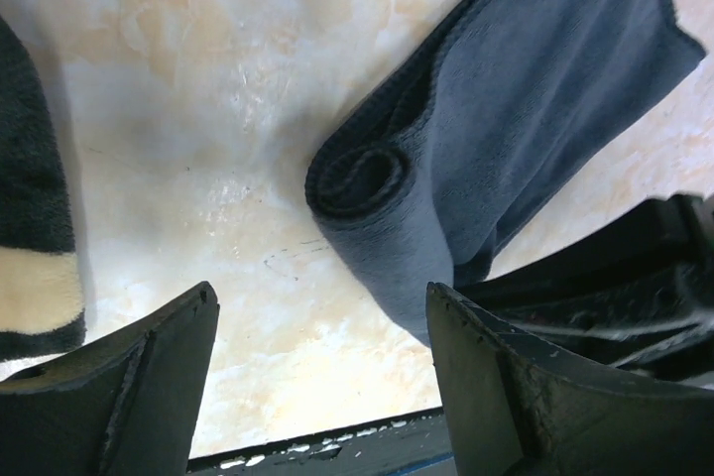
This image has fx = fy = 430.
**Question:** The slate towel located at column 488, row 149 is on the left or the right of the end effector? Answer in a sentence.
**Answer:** To bring the tool in line with the slate towel located at column 488, row 149, nudge it right.

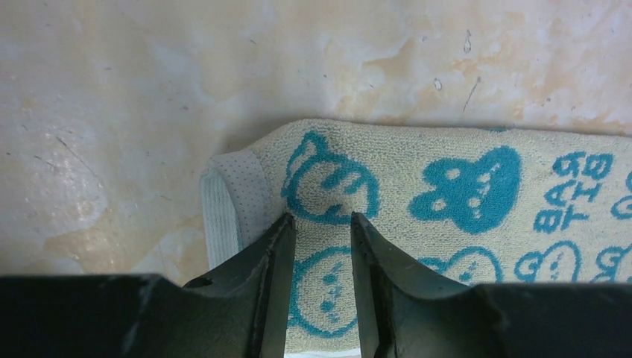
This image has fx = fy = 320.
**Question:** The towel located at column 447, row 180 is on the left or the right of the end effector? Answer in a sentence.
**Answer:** To bring the tool in line with the towel located at column 447, row 180, nudge it right.

